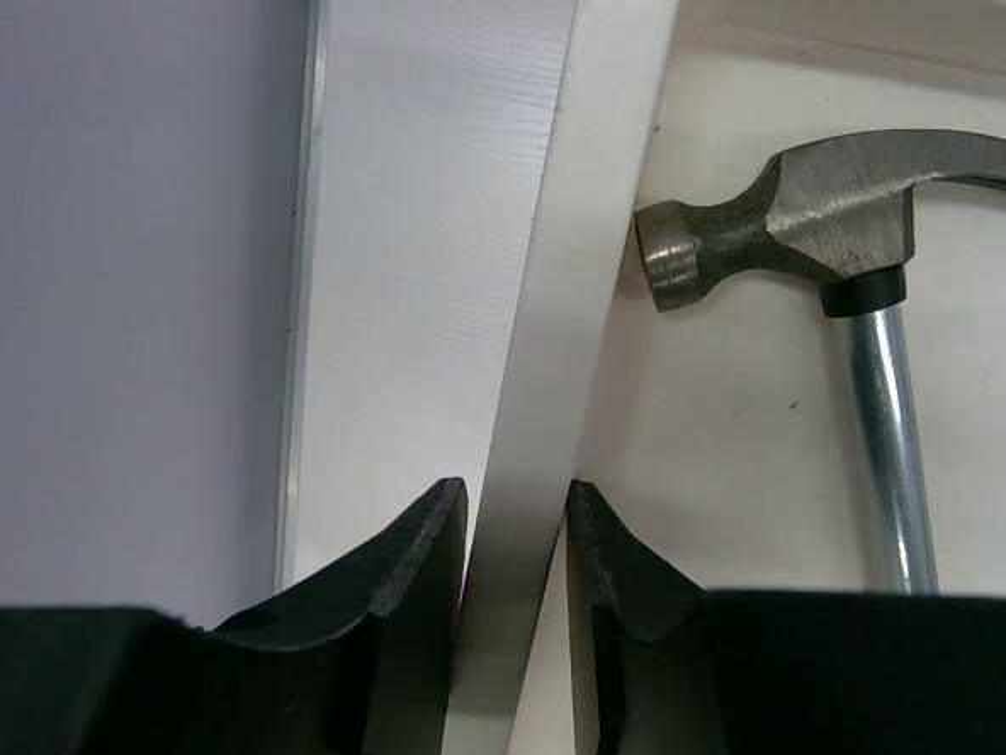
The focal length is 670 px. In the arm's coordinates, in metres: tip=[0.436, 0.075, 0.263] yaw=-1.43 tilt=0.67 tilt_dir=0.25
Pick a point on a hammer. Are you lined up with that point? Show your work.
Hammer: at (825, 216)
Going straight down, the gripper lands at: (511, 494)
Offset right in the picture ≈ 0.057 m
Offset up in the picture ≈ 0.058 m
Picture right, in the arm's axes = (cos(yaw), sin(yaw)) = (cos(-1.43), sin(-1.43)) = (0.140, -0.990)
Picture up, in the arm's axes = (-sin(yaw), cos(yaw)) = (0.990, 0.140)
Move = offset right × picture right + offset up × picture up = 0.057 × (0.140, -0.990) + 0.058 × (0.990, 0.140) = (0.065, -0.048) m
New position = tip + move = (0.436, 0.075) + (0.065, -0.048) = (0.501, 0.027) m
Distance to move = √(0.065² + (-0.048)²) = 0.081 m
Lined up (within 0.02 m)? 0.081 ≥ 0.02, so no
